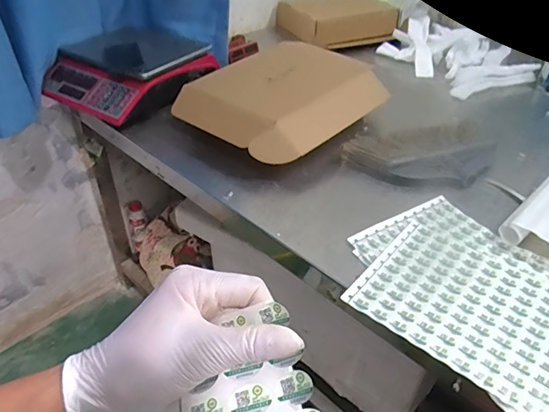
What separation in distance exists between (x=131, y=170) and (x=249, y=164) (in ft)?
2.47

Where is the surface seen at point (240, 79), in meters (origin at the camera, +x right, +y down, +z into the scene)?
(-0.074, -0.275, 0.947)

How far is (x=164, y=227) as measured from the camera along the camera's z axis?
1.42m

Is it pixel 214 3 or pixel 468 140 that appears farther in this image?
pixel 214 3

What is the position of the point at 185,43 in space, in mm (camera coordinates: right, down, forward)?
(-225, -411, 1106)

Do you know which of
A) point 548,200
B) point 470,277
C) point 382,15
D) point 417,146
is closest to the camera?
point 470,277

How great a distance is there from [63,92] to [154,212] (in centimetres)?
64.8

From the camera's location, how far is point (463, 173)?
808mm

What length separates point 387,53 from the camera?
1332 millimetres

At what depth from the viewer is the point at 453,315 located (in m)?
0.56

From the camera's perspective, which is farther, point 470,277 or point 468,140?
point 468,140

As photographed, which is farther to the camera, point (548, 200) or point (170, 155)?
point (170, 155)

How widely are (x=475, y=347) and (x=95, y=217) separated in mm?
1220

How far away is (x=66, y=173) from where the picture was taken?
128.1 cm

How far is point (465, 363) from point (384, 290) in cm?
13.2

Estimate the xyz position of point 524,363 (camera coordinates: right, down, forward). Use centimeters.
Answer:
(29.2, 18.4, 51.0)

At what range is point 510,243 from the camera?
66.8 centimetres

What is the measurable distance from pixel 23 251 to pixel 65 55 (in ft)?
1.98

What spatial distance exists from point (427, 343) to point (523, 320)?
137 millimetres

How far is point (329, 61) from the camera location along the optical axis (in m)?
0.98

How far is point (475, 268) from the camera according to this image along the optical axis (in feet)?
2.05

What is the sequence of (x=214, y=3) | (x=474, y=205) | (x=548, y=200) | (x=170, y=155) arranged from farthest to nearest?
(x=214, y=3) → (x=170, y=155) → (x=474, y=205) → (x=548, y=200)

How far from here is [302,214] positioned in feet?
2.43
